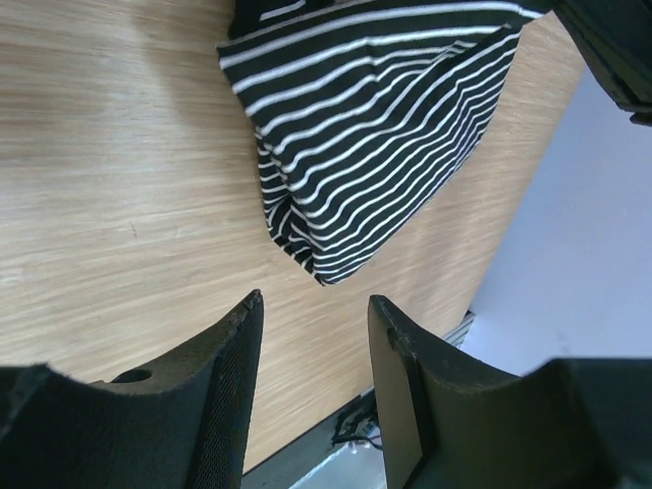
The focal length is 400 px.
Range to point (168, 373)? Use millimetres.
71 millimetres
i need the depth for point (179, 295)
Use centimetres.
24.7 centimetres
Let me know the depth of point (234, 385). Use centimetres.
9.0 centimetres
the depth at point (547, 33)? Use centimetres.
42.0 centimetres
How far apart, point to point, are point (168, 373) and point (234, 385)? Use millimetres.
22 millimetres
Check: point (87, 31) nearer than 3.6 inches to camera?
no
